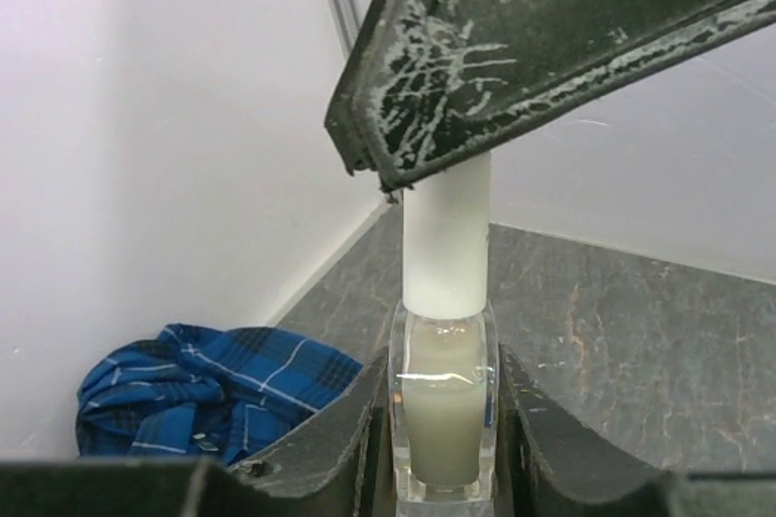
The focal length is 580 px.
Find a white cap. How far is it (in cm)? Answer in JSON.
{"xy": [448, 204], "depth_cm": 10.0}
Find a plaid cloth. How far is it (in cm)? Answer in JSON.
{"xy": [195, 389], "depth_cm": 62.8}
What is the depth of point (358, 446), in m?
0.086
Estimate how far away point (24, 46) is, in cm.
52.4
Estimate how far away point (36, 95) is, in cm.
54.0
